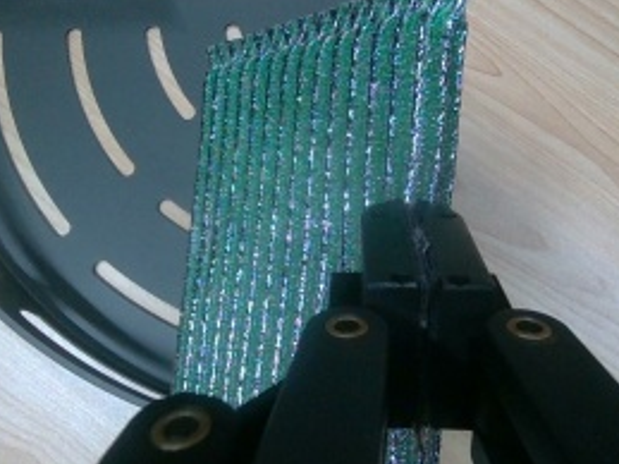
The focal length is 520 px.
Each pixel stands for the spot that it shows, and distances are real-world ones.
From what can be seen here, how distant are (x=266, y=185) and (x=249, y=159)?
13 mm

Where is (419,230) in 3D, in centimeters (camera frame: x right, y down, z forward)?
(2.1, 0.0, 9.8)

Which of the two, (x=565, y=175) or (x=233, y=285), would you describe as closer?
(x=233, y=285)

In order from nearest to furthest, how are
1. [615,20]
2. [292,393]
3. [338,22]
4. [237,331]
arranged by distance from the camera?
[292,393] → [338,22] → [237,331] → [615,20]

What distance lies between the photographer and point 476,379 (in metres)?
0.077

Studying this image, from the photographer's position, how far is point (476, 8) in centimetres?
26.5

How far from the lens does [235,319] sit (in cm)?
16.4

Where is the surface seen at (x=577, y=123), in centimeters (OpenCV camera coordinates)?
(13.5, -5.5, 25.0)

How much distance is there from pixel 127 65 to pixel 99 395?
159 millimetres

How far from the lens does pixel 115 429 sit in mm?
235

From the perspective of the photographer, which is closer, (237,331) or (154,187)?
(237,331)

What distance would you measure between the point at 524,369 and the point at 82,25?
0.931 ft

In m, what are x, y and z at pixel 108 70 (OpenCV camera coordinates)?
(-0.100, -0.081, 0.269)

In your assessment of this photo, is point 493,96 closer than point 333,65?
No

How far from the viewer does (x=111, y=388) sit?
199mm

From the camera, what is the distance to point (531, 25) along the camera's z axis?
262mm

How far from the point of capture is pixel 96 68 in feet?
0.884

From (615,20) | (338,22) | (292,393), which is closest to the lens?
(292,393)

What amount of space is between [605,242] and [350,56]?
0.178 metres

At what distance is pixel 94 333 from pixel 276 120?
0.476ft

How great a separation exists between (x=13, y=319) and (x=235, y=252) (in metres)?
0.103

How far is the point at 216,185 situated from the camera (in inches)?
6.79

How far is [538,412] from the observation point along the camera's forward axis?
55mm
